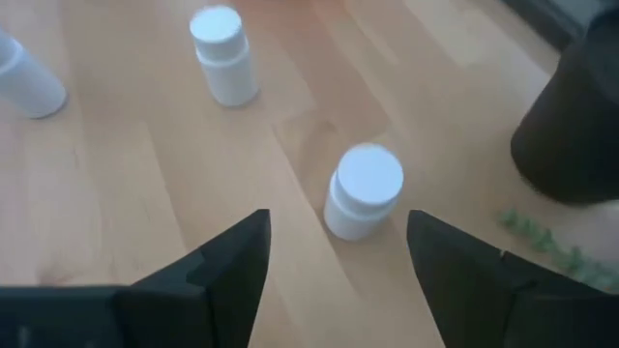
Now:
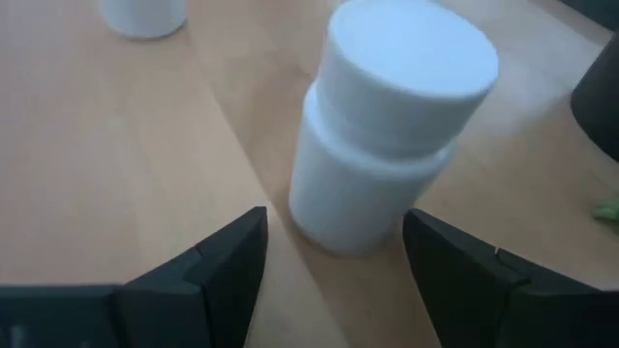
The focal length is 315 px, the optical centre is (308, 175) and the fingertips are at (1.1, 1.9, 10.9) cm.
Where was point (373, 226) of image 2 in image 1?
[362, 233]
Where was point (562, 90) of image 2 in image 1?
[507, 123]
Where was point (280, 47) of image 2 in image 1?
[319, 107]
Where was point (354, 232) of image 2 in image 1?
[353, 234]
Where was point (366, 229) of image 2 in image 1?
[358, 234]
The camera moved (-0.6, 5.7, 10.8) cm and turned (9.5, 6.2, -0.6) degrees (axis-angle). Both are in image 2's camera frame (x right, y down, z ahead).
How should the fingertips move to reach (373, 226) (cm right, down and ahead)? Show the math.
In image 1: (362, 233)
Lens distortion: small
Corrected for the turn = (362, 233) rotated by (-9.5, -6.2, 0.6) degrees = (328, 289)
Parallax in y = 289 − 226 = 63 px
Pixels from centre = 289 − 175 = 114 px
Depth = (focal length × move down − pixels from centre × move ahead) / parallax = (315 × 5.7 − 114 × 10.8) / 63 = (1795.5 − 1231.2) / 63 = 564.3 / 63 = 9.0 cm
Right of the camera = (x − centre x) × depth / focal length = (373 − 308) × 9.0 / 315 = 1.9 cm
Down from the camera = (y − centre y) × depth / focal length = (226 − 175) × 9.0 / 315 = 1.5 cm
From the fingertips = (right, down, depth) − fingertips = (1.9, 1.5, 9.0) − (1.1, 1.9, 10.9) = (0.8, -0.4, -1.9) cm
Between the fingers? maybe
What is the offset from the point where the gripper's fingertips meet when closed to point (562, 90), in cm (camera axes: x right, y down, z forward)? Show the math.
In image 1: (507, 123)
Lens distortion: small
Corrected for the turn = (507, 123) rotated by (-9.5, -6.2, 0.6) degrees = (460, 179)
Parallax in x = 460 − 562 = -102 px
Pixels from centre = 460 − 308 = 152 px
Depth = (focal length × move right − pixels from centre × move ahead) / parallax = (315 × (-0.6) − 152 × 10.8) / (-102) = (-189 − 1641.6) / (-102) = -1830.6 / (-102) = 17.9 cm
Right of the camera ≈ 14.6 cm
Down from the camera ≈ -4.9 cm
From the fingertips = (right, down, depth) − fingertips = (14.6, -4.9, 17.9) − (1.1, 1.9, 10.9) = (13.5, -6.8, 7.0) cm
Between the fingers? no
